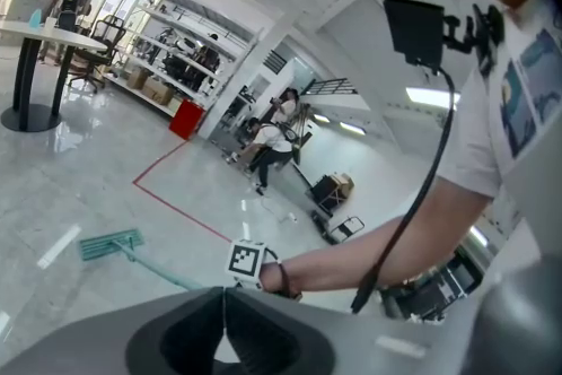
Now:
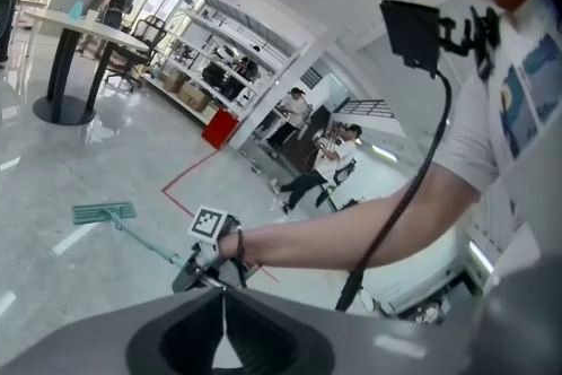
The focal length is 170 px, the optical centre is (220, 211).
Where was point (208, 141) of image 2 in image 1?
[176, 133]
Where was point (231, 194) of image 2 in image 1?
[205, 182]
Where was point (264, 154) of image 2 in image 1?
[234, 140]
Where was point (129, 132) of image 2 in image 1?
[96, 132]
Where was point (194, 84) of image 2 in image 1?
[157, 78]
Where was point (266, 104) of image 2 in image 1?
[230, 91]
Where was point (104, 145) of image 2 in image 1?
[76, 148]
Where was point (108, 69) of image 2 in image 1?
[71, 73]
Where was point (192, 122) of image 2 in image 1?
[158, 116]
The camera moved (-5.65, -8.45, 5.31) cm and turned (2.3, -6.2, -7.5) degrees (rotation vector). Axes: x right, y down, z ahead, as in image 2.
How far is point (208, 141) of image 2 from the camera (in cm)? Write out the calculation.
In image 1: (176, 133)
Lens distortion: small
Without the rotation = (176, 133) rotated by (-2.3, 6.2, 7.5) degrees = (205, 139)
Disparity in x = 205 - 208 = -3 px, too small to triangulate
Depth ≈ 224.8 cm
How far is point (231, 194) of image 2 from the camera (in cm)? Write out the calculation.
In image 1: (205, 182)
Lens distortion: small
Without the rotation = (205, 182) rotated by (-2.3, 6.2, 7.5) degrees = (227, 189)
Disparity in y = 189 - 194 = -5 px, too small to triangulate
Depth ≈ 176.0 cm
